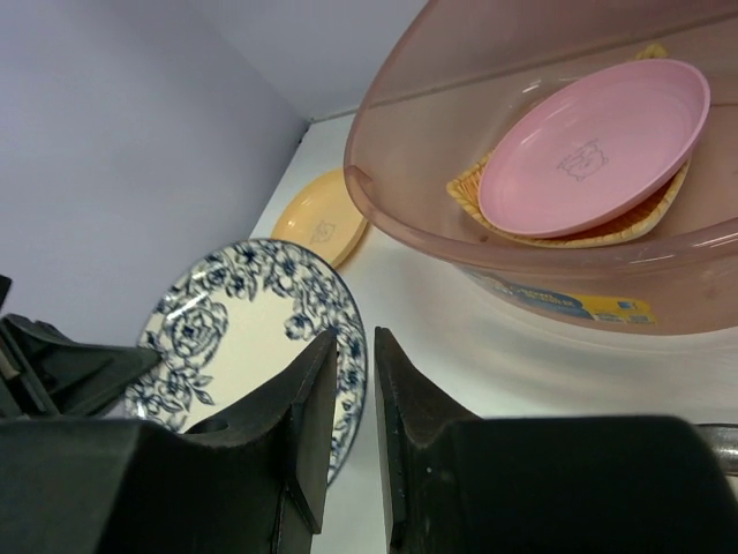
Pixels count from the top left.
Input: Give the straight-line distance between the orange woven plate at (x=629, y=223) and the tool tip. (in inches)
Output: 11.0
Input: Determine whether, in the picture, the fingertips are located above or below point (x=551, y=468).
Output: above
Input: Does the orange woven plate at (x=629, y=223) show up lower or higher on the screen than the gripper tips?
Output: higher
